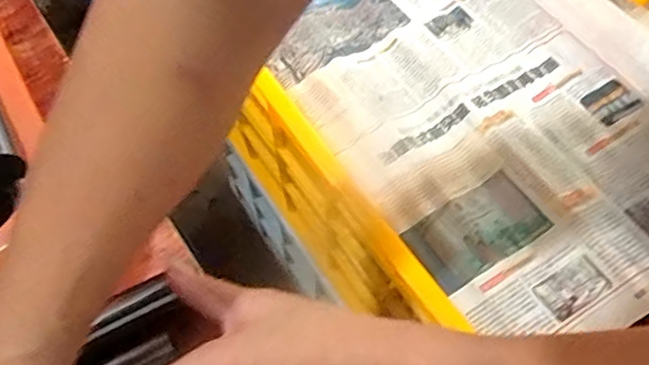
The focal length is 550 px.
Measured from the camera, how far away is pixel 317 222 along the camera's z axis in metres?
0.657

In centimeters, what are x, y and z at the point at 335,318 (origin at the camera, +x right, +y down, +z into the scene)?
(0.5, 6.6, 26.9)

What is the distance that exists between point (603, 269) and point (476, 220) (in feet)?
0.350

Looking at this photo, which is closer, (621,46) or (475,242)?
(475,242)

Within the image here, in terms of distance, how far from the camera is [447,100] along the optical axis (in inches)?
22.28

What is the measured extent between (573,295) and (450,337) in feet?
0.913

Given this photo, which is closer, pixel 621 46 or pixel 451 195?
pixel 451 195

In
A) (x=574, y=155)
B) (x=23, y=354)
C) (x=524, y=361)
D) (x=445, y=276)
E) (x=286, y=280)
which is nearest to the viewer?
(x=23, y=354)

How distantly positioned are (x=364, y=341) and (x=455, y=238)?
26.1 centimetres

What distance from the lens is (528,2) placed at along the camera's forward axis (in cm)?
62.7

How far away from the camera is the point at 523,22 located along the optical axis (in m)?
0.613

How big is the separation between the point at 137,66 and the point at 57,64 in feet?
0.908

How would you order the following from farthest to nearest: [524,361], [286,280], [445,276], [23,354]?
[286,280], [445,276], [524,361], [23,354]

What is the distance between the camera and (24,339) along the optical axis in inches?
7.89

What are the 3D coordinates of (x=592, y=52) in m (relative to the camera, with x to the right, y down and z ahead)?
(0.272, -0.132, 0.591)

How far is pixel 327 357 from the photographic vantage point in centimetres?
25.6

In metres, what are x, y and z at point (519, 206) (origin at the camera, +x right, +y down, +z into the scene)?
(0.174, 0.022, 0.513)

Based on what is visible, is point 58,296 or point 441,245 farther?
point 441,245

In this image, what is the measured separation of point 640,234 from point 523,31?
24.0 centimetres

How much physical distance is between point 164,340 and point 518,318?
29.9cm

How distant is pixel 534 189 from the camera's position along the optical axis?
20.19 inches

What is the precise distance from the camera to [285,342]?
0.852ft

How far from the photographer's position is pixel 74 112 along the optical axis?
19.8 centimetres
